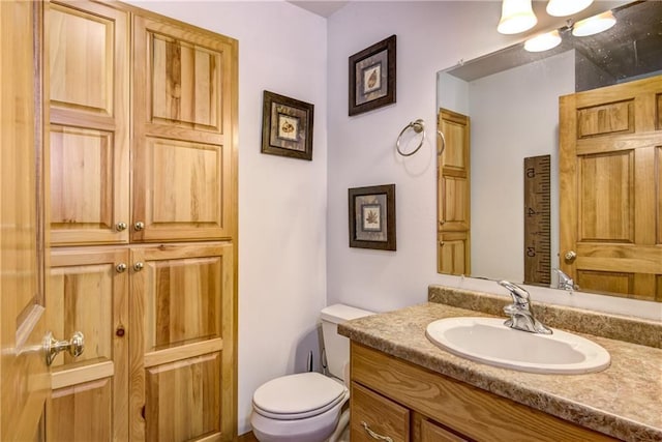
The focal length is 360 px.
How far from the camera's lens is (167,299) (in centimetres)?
154

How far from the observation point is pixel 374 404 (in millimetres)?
1121

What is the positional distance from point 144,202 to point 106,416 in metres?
0.84

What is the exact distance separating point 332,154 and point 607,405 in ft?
5.60

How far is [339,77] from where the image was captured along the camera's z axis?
6.84ft

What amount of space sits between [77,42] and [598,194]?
1.88 meters

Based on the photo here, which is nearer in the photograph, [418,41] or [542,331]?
[542,331]

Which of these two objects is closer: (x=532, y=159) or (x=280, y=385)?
(x=532, y=159)

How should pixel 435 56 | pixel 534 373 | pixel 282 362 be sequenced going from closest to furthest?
pixel 534 373 → pixel 435 56 → pixel 282 362

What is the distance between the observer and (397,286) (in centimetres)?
175

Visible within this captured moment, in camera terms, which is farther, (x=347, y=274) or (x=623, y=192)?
(x=347, y=274)

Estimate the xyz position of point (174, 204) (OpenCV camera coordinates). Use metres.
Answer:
(-0.68, -0.07, 1.57)

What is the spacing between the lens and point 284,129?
196cm

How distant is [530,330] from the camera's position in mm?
1133

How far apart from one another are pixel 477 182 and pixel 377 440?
1.02 meters

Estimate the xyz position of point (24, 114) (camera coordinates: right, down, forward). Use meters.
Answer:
(-0.47, -0.16, 0.55)

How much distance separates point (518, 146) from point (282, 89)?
48.6 inches

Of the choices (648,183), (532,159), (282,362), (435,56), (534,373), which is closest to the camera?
(534,373)

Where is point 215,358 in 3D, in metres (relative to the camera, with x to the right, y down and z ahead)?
(-0.54, 0.64, 1.69)

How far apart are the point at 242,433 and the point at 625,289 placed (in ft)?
5.64

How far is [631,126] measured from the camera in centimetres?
108

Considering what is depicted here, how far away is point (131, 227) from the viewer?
1.46m

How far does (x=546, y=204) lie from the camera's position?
126 centimetres
